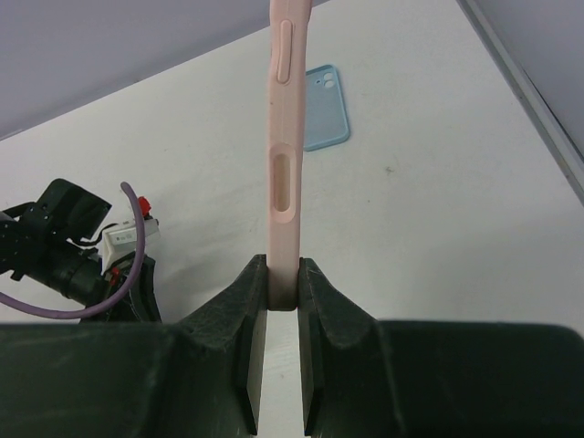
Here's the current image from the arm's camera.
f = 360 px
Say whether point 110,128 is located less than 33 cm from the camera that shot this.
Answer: No.
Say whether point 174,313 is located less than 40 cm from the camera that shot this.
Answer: No.
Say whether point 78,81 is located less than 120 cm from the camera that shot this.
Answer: Yes.
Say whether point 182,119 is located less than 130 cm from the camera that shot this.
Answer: Yes.
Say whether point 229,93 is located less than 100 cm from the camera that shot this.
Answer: Yes.
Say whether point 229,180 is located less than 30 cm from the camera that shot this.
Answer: No.
